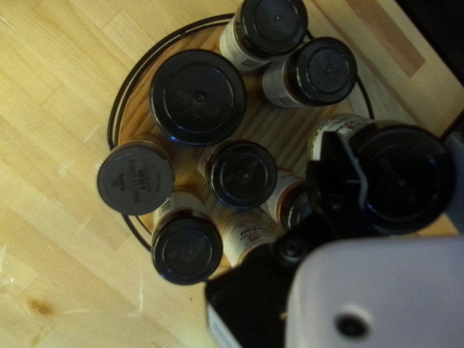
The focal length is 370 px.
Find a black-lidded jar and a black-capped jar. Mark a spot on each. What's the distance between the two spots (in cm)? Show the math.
Black-lidded jar: at (197, 91), depth ≈ 20.3 cm
Black-capped jar: at (136, 178), depth ≈ 21.3 cm
Gap in the image plane ≈ 6.0 cm
Depth gap = 21.3 − 20.3 = 1.0 cm
Straight-line distance = √(gap in the image plane² + depth gap²) = √(6.0² + 1.0²) = 6.1 cm
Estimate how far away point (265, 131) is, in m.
0.35
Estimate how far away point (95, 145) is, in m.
0.34
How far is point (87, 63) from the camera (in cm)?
32.9
